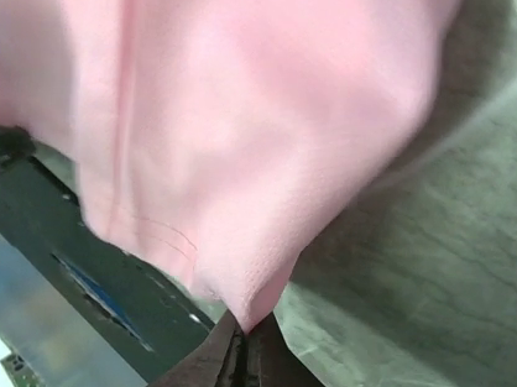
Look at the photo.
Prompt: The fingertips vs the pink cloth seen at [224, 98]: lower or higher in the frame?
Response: lower

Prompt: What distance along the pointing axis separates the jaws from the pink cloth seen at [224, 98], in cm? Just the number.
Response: 3.3

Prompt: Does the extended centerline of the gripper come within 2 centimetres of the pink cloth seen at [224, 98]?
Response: no

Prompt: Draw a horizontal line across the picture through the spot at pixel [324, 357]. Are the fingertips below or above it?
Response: above

